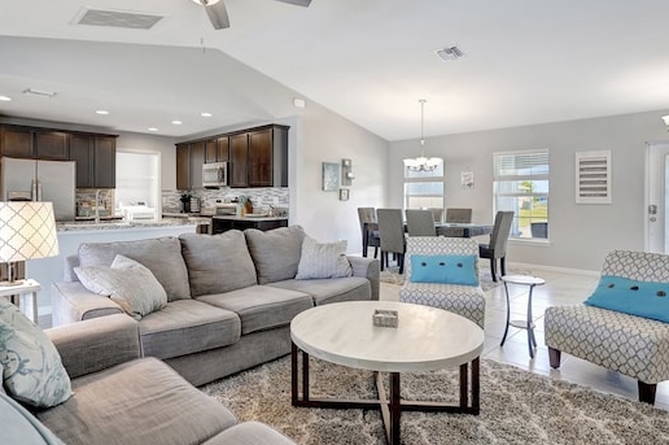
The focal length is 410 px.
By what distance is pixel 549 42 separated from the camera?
449 cm

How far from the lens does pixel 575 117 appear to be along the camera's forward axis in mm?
6466

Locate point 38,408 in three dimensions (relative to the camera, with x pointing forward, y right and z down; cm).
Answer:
(136, -101, 63)

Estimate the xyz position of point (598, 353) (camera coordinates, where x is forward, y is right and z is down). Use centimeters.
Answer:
(265, 159, 79)

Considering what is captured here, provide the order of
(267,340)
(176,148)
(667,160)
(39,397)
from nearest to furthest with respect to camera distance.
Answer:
(39,397) < (267,340) < (667,160) < (176,148)

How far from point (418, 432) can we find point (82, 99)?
5.09 metres

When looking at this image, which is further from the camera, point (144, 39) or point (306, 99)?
point (306, 99)

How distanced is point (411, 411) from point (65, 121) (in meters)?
6.50

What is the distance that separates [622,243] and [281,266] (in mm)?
5271

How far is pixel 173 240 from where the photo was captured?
3.11 metres

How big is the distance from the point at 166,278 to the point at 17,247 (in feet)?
3.30

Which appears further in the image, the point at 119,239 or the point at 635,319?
the point at 119,239

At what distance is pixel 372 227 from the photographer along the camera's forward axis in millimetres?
6988

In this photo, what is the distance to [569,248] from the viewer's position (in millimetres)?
6700

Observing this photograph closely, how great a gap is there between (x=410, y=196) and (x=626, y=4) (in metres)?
5.05

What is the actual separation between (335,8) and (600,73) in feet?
10.7

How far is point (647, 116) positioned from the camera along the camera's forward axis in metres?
5.99

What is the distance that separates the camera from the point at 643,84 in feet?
17.2

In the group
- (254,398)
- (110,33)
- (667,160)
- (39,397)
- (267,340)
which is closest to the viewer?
(39,397)

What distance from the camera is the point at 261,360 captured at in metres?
2.79

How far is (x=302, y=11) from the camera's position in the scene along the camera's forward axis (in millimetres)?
4163

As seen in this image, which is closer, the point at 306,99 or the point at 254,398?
the point at 254,398

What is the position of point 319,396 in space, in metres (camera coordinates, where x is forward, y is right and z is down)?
(2.41, -0.09, 1.00)
